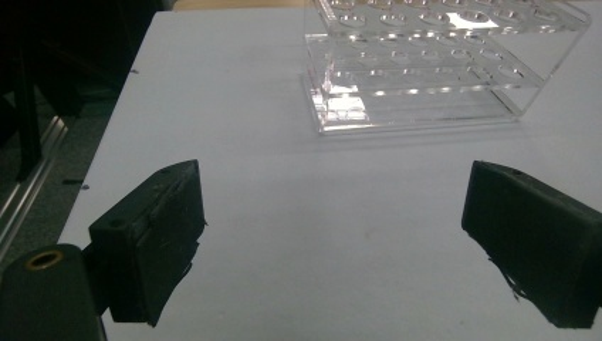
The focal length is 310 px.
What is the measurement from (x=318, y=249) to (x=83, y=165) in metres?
1.203

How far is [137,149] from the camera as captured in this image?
19.6 cm

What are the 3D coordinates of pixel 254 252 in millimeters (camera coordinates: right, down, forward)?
(-23, 40, 152)

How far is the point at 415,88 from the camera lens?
198mm

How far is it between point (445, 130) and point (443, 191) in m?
0.059

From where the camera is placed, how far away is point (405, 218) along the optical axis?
6.61 inches

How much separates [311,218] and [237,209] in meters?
0.040

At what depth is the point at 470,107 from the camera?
23.4cm

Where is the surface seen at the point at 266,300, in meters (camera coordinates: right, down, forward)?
(-0.015, 0.058, 0.136)

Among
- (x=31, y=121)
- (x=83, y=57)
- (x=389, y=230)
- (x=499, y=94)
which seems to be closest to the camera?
(x=389, y=230)

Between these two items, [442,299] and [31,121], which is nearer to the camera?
[442,299]

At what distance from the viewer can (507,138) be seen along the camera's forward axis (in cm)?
21.5

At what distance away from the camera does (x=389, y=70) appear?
0.610ft

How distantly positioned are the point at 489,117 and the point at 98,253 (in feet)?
0.831

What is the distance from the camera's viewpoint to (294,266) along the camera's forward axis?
14.8 centimetres

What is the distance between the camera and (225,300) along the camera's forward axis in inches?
5.34

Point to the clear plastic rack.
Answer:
(426, 64)

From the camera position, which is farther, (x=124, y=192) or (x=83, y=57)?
(x=83, y=57)
